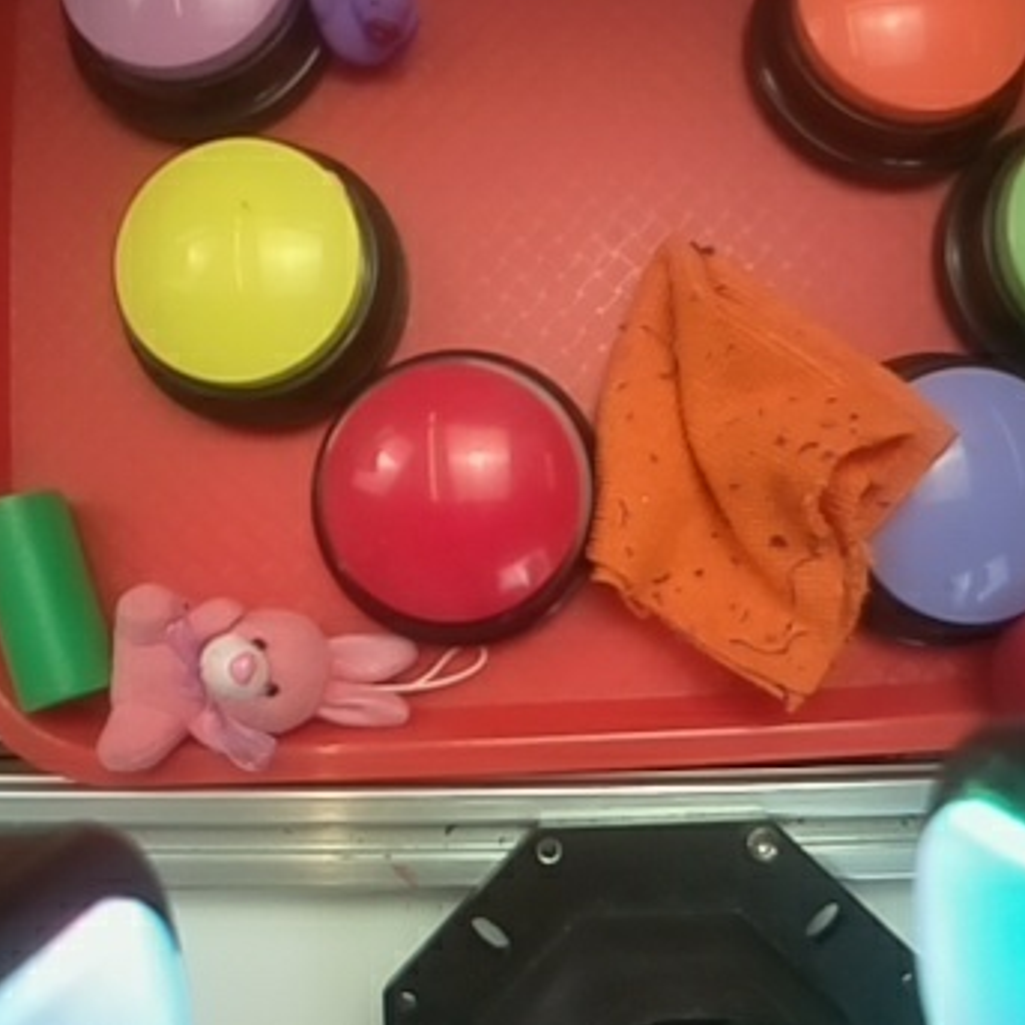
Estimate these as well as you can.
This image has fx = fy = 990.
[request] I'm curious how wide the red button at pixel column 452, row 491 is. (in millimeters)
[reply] approx. 77 millimeters
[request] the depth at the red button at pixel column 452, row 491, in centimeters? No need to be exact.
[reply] approx. 27 centimeters
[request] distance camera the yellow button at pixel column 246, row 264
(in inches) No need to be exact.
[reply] approx. 11 inches
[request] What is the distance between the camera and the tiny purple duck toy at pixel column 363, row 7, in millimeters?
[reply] approx. 281 millimeters
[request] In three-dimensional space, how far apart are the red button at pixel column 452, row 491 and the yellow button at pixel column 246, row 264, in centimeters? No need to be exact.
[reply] approx. 9 centimeters
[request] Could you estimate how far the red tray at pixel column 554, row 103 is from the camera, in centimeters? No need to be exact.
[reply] approx. 31 centimeters
